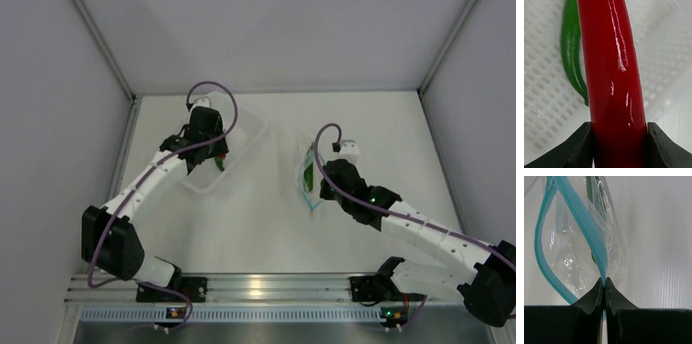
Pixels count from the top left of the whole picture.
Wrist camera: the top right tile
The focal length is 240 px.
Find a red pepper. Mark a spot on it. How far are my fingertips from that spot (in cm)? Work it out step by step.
Where the fingertips would meet: pixel (620, 128), depth ≈ 14.9 cm
Red pepper: pixel (609, 73), depth ≈ 12.3 cm
Forward = object depth − fingertip depth = 12.3 − 14.9 = -2.6 cm
Right of the fingertips ≈ -0.6 cm
Down from the fingertips ≈ -3.2 cm
Total distance = √(forward² + right² + down²) = √((-2.6)² + (-0.6)² + (-3.2)²) = 4.2 cm
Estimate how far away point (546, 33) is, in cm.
28.3
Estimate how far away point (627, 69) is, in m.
0.125
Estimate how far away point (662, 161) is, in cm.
9.0
